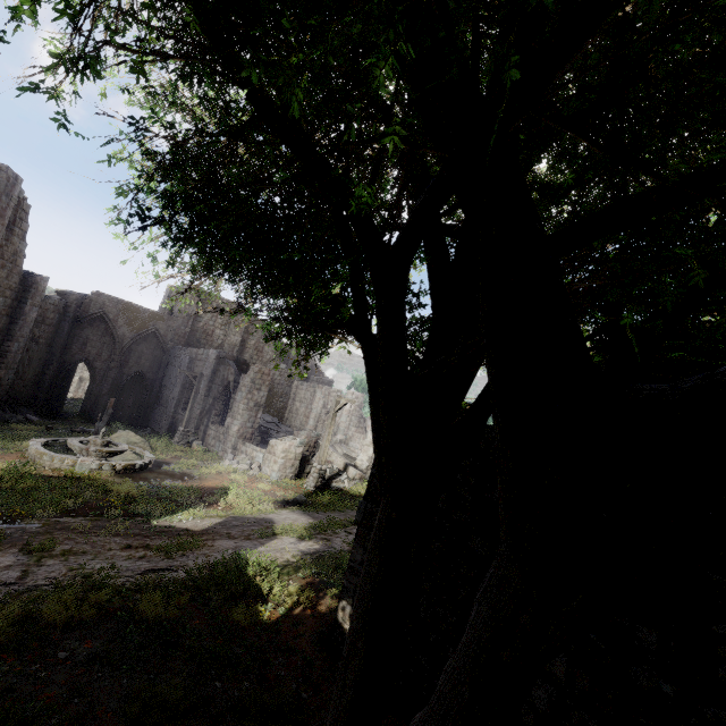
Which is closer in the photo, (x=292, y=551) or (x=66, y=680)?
(x=66, y=680)

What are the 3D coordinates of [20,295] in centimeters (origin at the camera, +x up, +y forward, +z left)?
(398, 2141, 2017)

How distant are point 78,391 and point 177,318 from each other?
82.4ft

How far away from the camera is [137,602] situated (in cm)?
645

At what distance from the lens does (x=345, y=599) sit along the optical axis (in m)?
6.72

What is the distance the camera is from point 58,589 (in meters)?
6.31

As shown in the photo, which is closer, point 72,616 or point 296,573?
point 72,616

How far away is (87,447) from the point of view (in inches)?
544

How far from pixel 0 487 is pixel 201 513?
5341mm

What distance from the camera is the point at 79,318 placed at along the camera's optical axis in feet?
88.8

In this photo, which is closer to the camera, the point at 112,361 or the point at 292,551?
the point at 292,551

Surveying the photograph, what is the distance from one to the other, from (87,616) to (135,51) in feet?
25.5

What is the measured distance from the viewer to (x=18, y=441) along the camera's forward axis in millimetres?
14969

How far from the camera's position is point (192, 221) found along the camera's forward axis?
3.70 metres

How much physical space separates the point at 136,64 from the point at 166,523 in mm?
11262

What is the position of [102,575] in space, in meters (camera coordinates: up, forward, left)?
(-4.09, 6.98, 5.01)

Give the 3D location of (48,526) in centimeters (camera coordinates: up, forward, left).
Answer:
(-387, 856, 743)

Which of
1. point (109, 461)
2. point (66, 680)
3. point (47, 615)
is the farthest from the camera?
point (109, 461)

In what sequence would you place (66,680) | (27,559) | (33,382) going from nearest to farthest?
(66,680)
(27,559)
(33,382)

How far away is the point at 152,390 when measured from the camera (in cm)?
3198

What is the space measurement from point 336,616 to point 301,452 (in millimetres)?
12363

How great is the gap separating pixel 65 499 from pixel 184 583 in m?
5.36

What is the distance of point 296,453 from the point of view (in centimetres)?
1861
